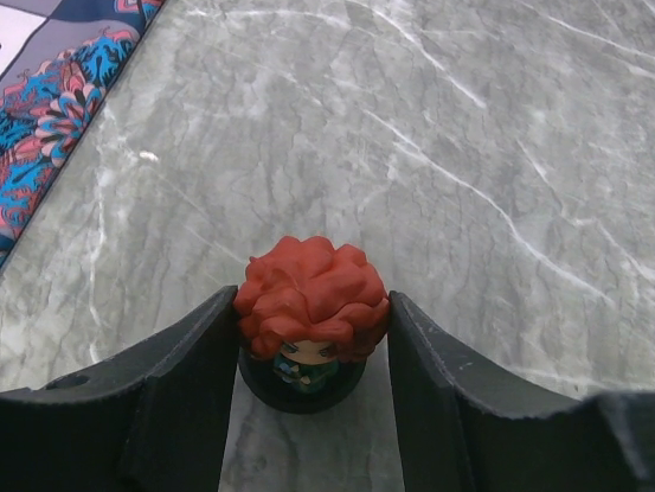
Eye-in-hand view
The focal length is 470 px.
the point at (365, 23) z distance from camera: 9.5 inches
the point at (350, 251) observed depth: 5.2 inches
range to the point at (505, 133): 8.4 inches
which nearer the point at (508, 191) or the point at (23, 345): The point at (23, 345)
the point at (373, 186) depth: 7.9 inches
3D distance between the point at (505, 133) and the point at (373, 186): 2.7 inches
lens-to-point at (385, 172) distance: 8.0 inches
